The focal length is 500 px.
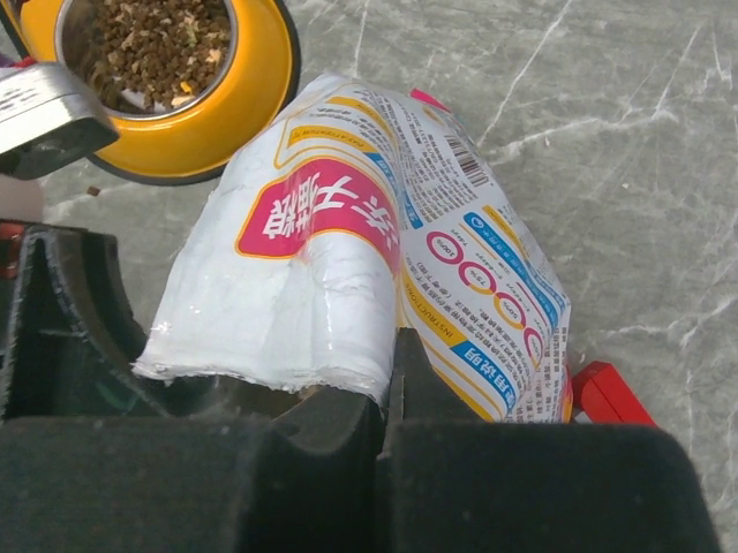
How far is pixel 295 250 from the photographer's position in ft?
0.485

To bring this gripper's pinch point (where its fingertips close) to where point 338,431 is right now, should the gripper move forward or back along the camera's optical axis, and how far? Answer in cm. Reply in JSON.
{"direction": "back", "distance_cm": 7.6}

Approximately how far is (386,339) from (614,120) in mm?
396

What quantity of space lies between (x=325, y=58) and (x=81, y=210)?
244 millimetres

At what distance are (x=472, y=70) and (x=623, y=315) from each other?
9.76 inches

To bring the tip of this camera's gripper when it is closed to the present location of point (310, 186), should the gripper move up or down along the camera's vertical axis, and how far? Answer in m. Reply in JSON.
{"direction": "up", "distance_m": 0.046}

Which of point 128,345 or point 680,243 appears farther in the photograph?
point 680,243

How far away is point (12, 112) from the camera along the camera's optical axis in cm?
18.7

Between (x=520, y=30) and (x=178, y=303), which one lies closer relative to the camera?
(x=178, y=303)

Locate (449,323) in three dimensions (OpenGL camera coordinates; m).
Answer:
(0.032, -0.019, -0.197)

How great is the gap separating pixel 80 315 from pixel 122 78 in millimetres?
312

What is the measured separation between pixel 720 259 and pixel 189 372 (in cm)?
43.5

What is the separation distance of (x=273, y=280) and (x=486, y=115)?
33.8 centimetres

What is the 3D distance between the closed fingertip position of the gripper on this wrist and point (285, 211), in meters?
0.052

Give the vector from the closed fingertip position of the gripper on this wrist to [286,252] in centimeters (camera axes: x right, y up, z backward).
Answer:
(-3.2, 2.5, -0.1)

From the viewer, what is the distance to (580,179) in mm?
415

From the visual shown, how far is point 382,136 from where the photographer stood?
0.188 metres

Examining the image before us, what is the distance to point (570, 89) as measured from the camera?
42.4 centimetres

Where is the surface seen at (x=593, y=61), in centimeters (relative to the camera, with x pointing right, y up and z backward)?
(20.0, 19.2, -42.5)

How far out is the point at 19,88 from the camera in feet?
0.618

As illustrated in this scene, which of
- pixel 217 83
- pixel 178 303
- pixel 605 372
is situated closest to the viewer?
pixel 178 303

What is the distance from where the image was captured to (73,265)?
20.0 centimetres

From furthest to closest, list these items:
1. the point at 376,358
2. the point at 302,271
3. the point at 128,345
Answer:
1. the point at 128,345
2. the point at 302,271
3. the point at 376,358

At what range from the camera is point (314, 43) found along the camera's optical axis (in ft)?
1.455

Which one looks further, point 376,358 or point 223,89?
point 223,89

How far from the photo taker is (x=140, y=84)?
0.434 meters

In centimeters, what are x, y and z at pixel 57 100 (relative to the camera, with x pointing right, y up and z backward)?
(-11.2, 6.4, -19.0)
